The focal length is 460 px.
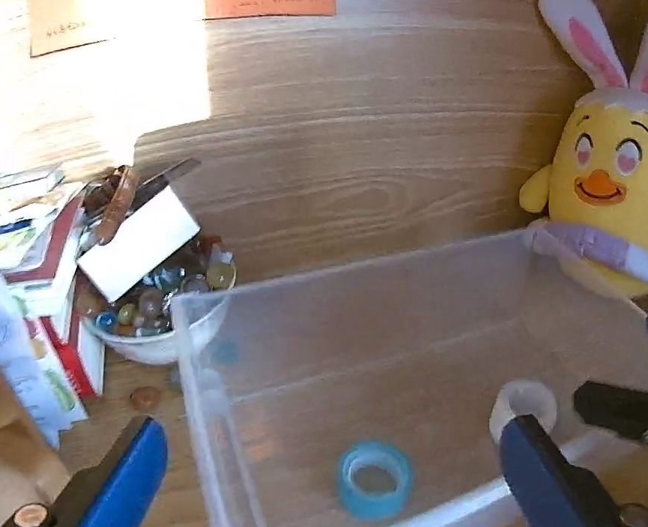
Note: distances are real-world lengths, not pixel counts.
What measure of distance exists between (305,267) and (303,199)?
6.2 cm

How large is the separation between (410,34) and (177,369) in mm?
291

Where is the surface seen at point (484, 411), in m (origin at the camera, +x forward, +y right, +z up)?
(0.264, 0.100, -0.091)

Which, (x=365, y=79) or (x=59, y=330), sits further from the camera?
(x=365, y=79)

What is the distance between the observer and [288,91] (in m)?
0.311

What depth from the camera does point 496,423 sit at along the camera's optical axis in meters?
0.236

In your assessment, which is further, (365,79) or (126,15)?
(365,79)

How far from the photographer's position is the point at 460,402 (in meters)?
0.271

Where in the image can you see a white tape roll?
[522, 405]

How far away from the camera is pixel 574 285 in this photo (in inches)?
11.02

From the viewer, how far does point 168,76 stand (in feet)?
0.914

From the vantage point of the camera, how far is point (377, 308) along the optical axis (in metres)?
0.290

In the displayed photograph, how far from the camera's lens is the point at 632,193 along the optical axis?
0.290 meters

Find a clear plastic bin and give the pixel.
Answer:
(215, 382)

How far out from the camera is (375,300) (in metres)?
0.287

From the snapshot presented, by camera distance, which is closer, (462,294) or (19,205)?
(19,205)

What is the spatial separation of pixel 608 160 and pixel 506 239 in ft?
0.380

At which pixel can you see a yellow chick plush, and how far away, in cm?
(627, 202), 29.3 cm

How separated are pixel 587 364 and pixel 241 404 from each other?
235mm

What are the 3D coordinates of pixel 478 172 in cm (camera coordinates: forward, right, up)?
(39.6, 13.9, 8.4)

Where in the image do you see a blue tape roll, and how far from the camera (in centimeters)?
(376, 477), 22.5 centimeters
